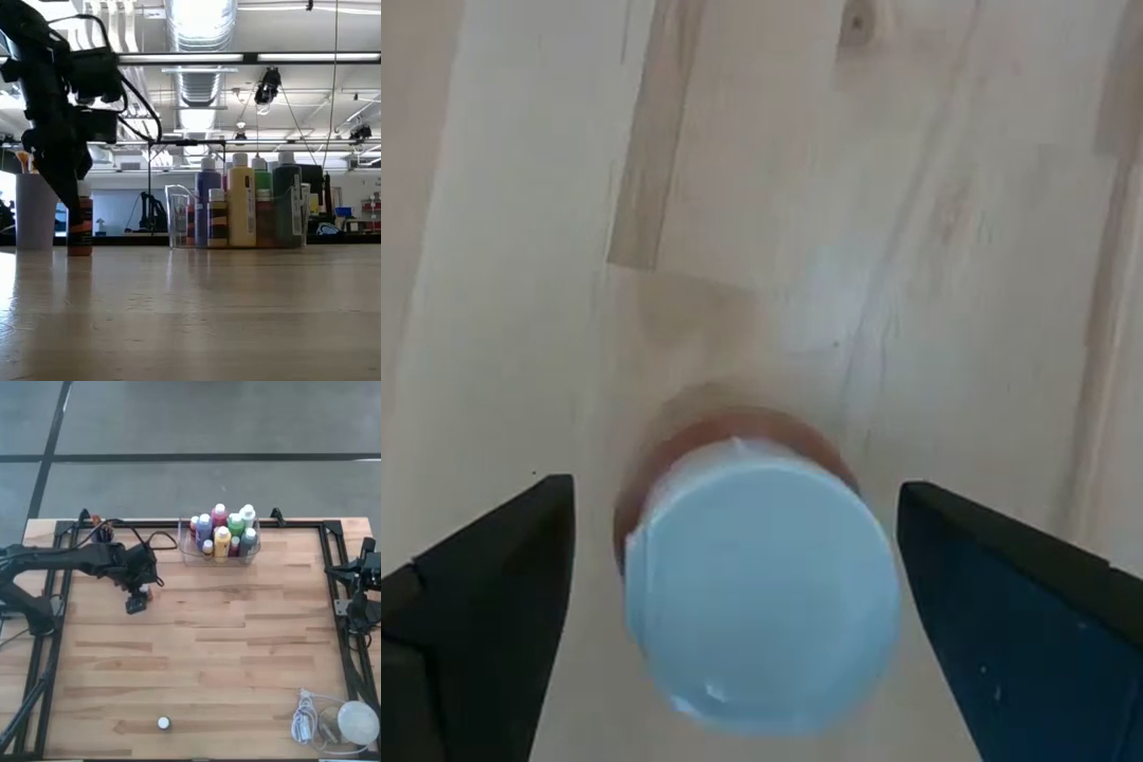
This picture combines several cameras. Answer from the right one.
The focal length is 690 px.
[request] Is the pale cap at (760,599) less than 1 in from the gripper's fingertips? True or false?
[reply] False
